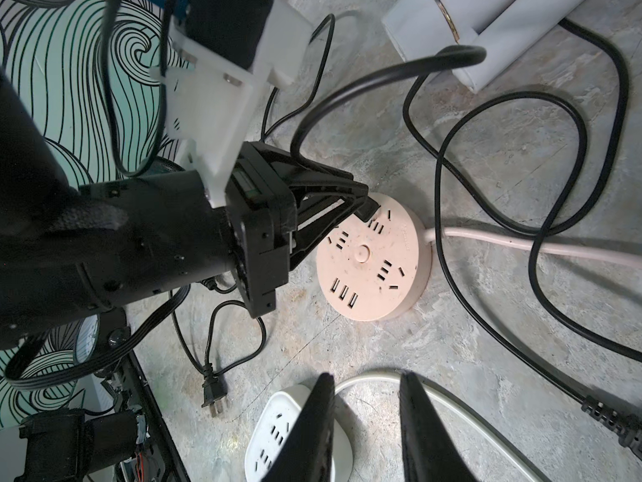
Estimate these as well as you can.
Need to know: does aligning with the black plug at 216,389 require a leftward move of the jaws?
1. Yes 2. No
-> 1.
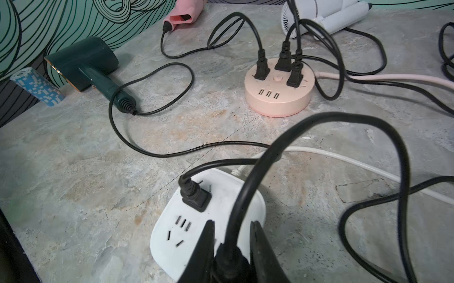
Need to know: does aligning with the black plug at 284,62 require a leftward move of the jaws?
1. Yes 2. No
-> 2.
